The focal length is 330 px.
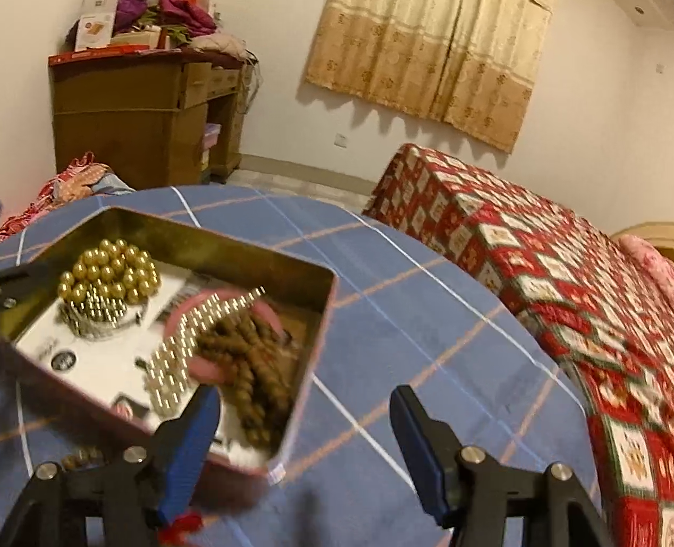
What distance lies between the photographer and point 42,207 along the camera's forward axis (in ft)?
2.555

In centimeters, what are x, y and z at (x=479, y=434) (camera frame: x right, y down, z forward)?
(10.5, 11.1, 19.6)

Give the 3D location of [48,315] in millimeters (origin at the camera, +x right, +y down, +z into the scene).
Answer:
(-209, 25, 167)

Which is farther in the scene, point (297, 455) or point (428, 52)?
point (428, 52)

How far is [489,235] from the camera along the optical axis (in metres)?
0.606

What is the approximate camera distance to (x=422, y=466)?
0.251 ft

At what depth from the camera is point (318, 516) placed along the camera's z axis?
0.428ft

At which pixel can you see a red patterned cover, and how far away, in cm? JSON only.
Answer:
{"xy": [578, 317], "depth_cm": 39.2}

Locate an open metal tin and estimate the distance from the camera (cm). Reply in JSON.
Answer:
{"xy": [216, 248], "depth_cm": 23.5}

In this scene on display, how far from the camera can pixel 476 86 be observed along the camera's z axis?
1.815 metres

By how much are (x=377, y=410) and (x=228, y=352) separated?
0.101m

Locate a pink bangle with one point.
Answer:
[193, 306]

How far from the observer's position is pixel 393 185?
139.0 cm

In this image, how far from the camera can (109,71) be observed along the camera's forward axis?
77.8 centimetres

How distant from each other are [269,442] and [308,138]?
2.264 metres

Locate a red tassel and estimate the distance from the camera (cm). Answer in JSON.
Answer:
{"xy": [181, 529], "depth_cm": 10.0}

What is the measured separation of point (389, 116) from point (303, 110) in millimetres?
590

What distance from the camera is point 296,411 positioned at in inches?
5.07

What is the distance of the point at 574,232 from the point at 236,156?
6.626 feet

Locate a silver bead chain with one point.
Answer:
(184, 355)

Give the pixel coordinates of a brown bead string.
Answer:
[253, 365]

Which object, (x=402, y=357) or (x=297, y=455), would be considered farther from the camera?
(x=402, y=357)

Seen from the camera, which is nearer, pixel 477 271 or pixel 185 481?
pixel 185 481
